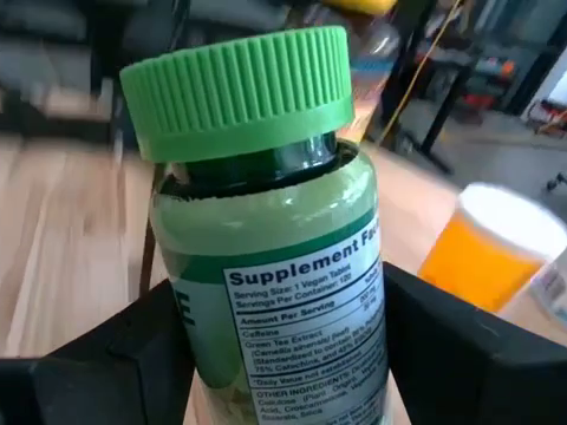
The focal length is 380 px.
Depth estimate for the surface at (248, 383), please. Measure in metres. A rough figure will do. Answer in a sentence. The distance from the camera to the surface at (248, 383) is 0.07 m.
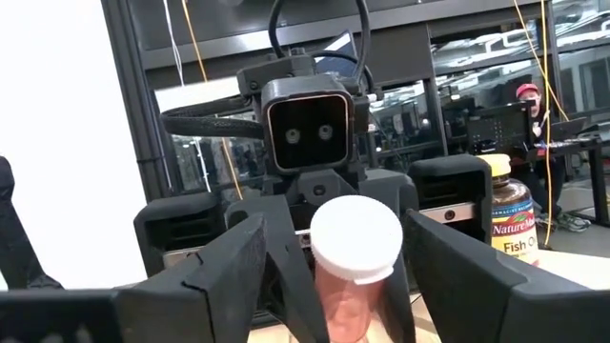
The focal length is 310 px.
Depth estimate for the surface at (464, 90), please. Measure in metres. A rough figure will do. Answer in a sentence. The distance from the camera to the surface at (464, 90) is 3.57 m.
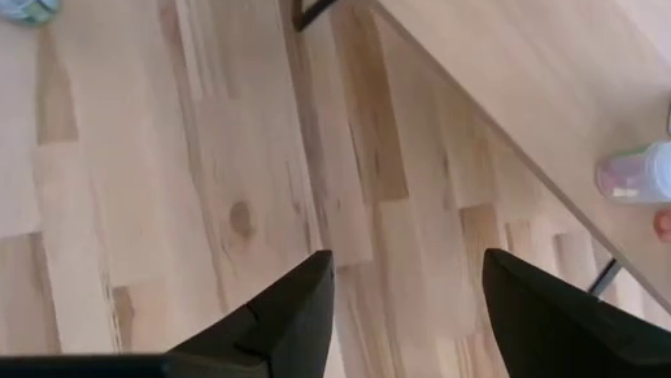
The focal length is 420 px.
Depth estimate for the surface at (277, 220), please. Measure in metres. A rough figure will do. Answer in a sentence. The distance from the camera to the surface at (277, 220) is 0.38 m.
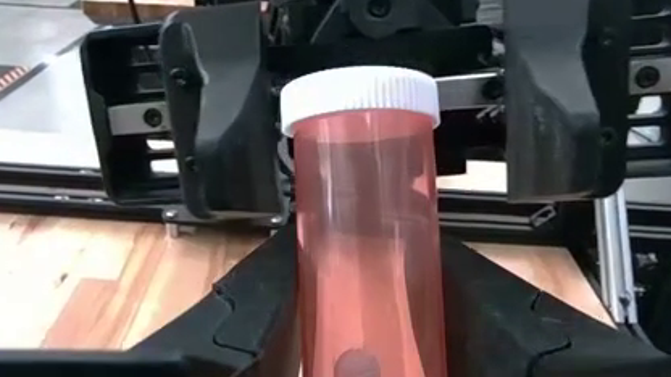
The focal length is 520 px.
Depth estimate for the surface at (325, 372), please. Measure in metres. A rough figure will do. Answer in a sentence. The distance from the camera to the surface at (325, 372) is 0.08 m.
